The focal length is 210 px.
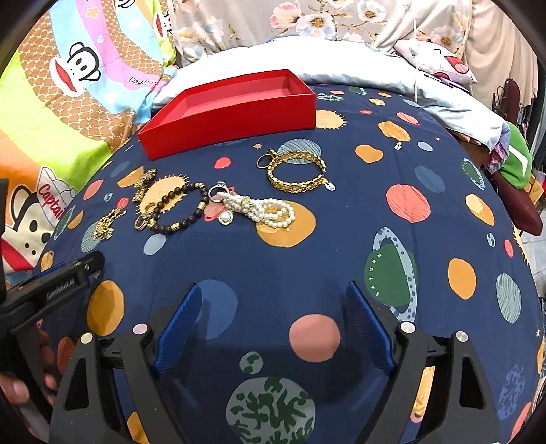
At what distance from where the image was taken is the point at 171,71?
60.5cm

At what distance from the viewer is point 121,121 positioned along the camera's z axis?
368 millimetres

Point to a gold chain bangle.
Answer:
(296, 172)

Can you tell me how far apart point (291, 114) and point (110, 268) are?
26.4cm

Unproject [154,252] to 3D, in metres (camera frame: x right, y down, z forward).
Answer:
(-0.104, 0.020, 0.162)

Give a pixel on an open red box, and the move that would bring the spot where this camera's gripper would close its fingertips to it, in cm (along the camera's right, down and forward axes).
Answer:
[231,112], offset (-5.2, -17.7, 9.3)

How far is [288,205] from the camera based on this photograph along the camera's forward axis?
16.6cm

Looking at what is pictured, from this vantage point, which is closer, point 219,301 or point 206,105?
point 219,301

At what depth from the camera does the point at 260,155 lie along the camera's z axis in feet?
0.75

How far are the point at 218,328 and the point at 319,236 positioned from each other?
9.6cm

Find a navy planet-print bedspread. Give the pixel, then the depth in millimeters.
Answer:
(273, 260), 147 millimeters

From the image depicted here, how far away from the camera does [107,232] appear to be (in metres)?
0.19

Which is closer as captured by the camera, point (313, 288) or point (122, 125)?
point (313, 288)

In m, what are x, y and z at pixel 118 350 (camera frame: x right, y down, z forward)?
(-0.061, 0.047, 0.056)

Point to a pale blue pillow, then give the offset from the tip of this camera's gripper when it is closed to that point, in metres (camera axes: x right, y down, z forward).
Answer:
(324, 57), offset (0.179, -0.654, 0.429)

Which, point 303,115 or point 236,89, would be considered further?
point 236,89

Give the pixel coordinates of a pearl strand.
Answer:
(263,208)

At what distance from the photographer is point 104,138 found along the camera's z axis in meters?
0.32

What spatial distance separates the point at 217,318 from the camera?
0.12 m

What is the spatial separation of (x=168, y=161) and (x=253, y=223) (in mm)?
174

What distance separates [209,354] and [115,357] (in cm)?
6.7

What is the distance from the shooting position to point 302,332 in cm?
11.4
